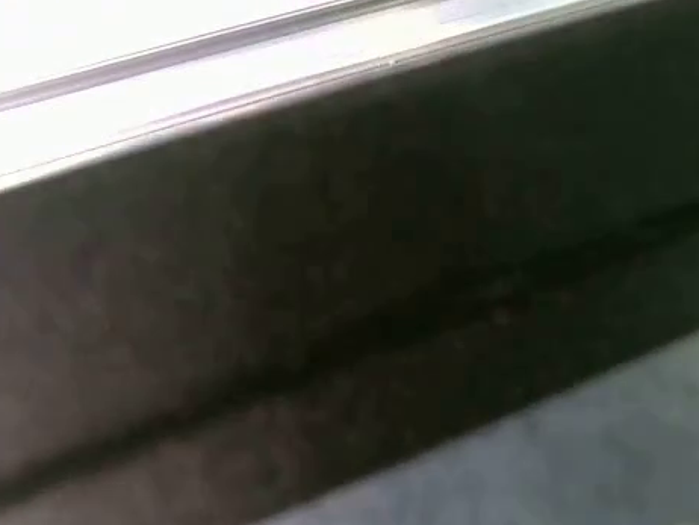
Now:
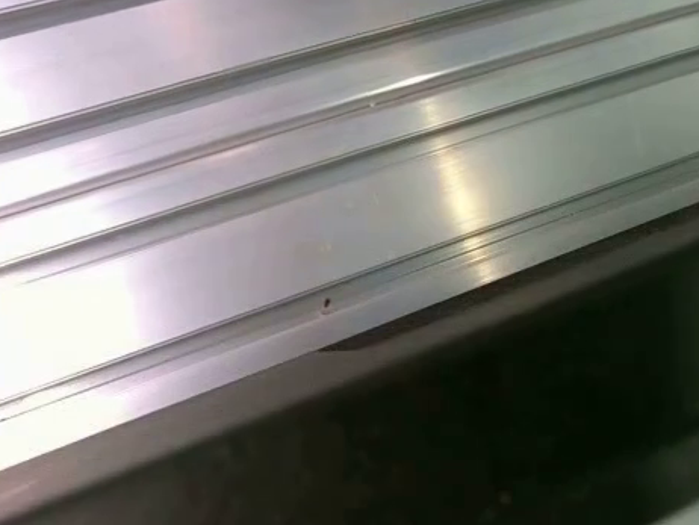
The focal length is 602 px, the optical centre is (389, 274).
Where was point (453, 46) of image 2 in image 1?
[474, 2]
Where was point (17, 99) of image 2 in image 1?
[28, 50]
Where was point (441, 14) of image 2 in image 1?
out of view
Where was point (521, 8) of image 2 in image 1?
out of view
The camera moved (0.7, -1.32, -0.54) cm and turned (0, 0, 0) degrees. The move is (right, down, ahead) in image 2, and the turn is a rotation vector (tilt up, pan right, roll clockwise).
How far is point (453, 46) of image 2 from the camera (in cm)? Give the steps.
Same point in image 1: (474, 2)
Lens distortion: small
Corrected for the turn = (474, 2) rotated by (0, 0, 0) degrees = (474, 2)
Parallax in y = 2 − 46 = -44 px
Pixels from centre = 2 − 274 = -272 px
Depth = (focal length × move down − pixels from centre × move ahead) / parallax = (602 × (-1.32) − (-272) × (-0.54)) / (-44) = (-794.64 − 146.88) / (-44) = -941.52 / (-44) = 21.4 cm
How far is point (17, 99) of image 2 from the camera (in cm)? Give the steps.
Same point in image 1: (28, 50)
Lens distortion: small
Corrected for the turn = (28, 50) rotated by (0, 0, 0) degrees = (28, 50)
Parallax in y = 50 − 99 = -49 px
Pixels from centre = 50 − 274 = -224 px
Depth = (focal length × move down − pixels from centre × move ahead) / parallax = (602 × (-1.32) − (-224) × (-0.54)) / (-49) = (-794.64 − 120.96) / (-49) = -915.6 / (-49) = 18.7 cm
